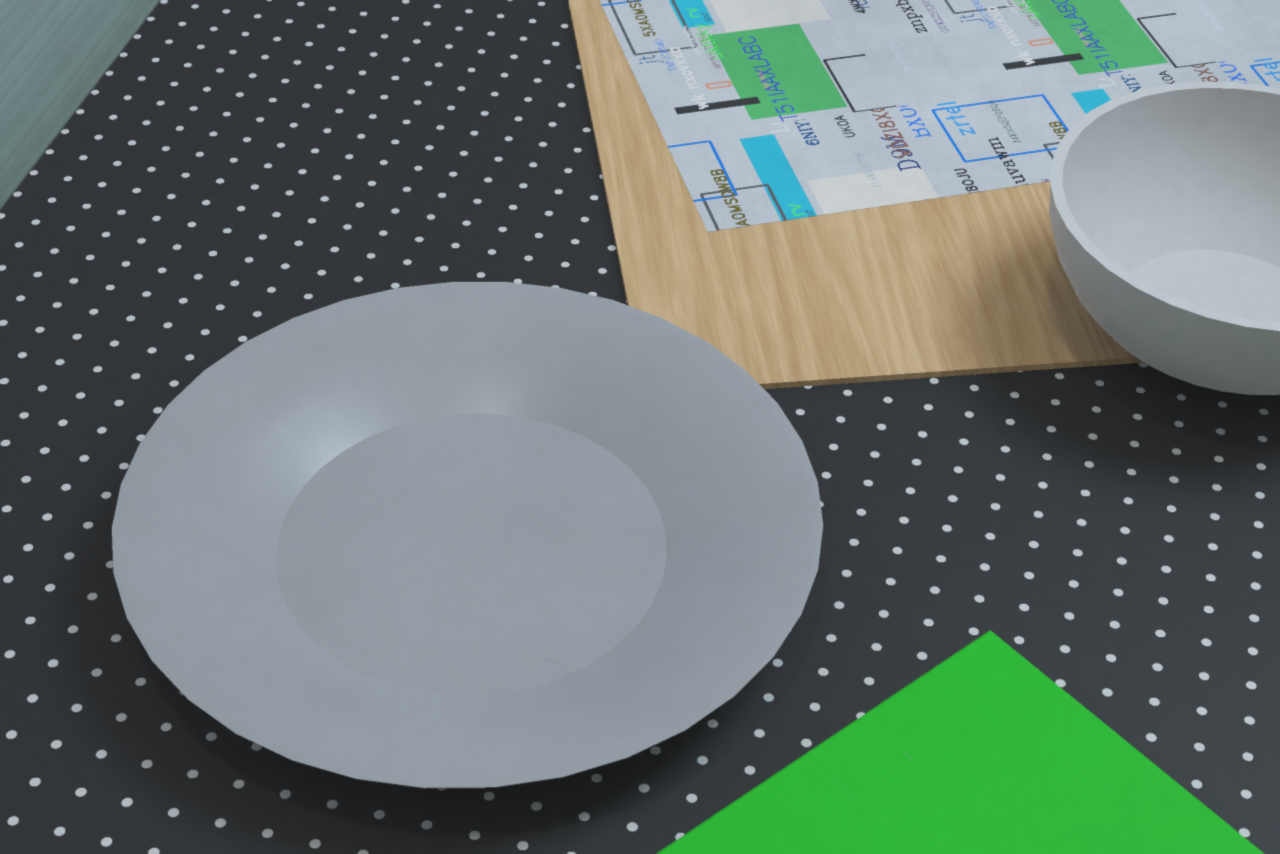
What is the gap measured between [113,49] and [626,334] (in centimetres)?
57.5

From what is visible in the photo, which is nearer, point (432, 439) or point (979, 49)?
point (432, 439)

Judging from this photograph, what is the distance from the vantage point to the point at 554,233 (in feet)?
1.946

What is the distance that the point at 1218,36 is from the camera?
67.0 cm

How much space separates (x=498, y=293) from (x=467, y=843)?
156mm

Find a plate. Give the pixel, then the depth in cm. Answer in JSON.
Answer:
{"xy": [467, 534], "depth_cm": 50.0}

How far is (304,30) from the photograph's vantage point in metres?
0.664

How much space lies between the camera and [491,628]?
1.572 feet

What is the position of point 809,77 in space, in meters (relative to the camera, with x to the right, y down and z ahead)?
(0.051, -0.105, 0.648)

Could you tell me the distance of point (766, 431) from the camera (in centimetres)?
51.0

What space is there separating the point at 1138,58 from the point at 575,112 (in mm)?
175

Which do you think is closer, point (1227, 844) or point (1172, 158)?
point (1227, 844)

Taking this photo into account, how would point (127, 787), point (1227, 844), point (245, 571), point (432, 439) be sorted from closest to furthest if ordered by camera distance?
1. point (1227, 844)
2. point (127, 787)
3. point (245, 571)
4. point (432, 439)

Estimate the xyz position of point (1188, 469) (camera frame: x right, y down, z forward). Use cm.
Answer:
(13.5, 1.0, 53.0)

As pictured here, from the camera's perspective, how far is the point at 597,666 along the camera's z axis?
470 millimetres

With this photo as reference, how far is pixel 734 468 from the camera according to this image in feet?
1.661

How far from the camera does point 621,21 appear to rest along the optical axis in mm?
668

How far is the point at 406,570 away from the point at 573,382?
70 mm
